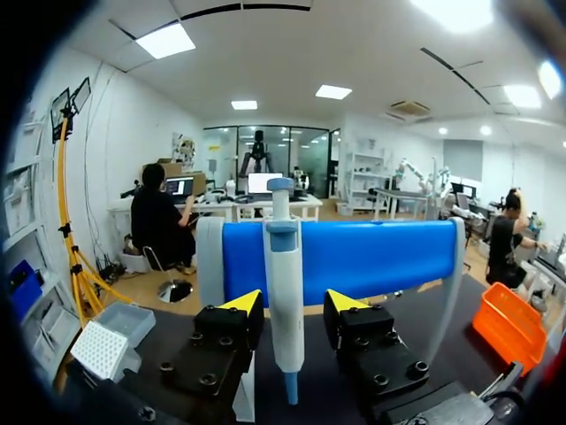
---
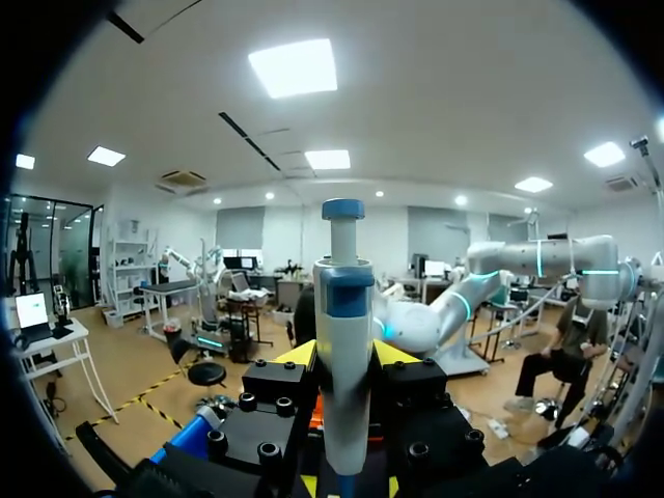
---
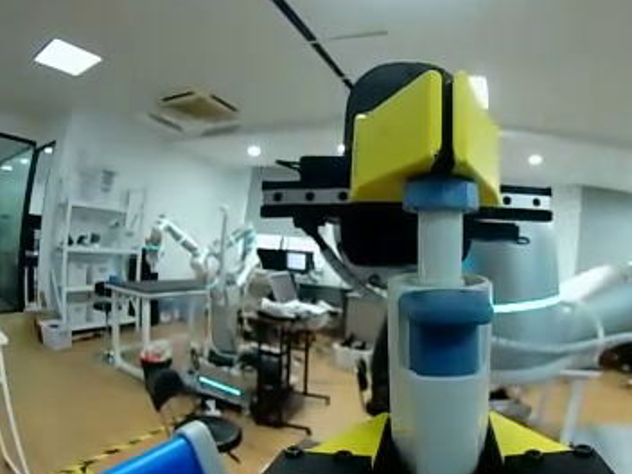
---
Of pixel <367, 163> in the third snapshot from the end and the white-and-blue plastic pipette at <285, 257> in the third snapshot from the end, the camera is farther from pixel <367, 163> in the third snapshot from the end.
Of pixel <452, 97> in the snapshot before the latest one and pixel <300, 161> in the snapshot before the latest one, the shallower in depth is pixel <452, 97> in the snapshot before the latest one.
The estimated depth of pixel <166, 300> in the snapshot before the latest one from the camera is 3.71 m.
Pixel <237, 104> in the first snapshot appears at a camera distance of 3.69 m.
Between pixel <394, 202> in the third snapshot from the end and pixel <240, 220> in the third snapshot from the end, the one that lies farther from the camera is pixel <394, 202> in the third snapshot from the end.
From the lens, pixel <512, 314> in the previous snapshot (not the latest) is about 3.36 m away.
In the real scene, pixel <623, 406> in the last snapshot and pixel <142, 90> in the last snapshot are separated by 5.64 m, point to point.
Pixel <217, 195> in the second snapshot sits 4.05 m from the camera.
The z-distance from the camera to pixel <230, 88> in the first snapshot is 2.84 m.
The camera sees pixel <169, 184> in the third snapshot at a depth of 5.18 m.
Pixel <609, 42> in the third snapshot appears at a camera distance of 1.59 m.
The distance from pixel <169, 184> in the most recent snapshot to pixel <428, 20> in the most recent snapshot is 4.22 m.
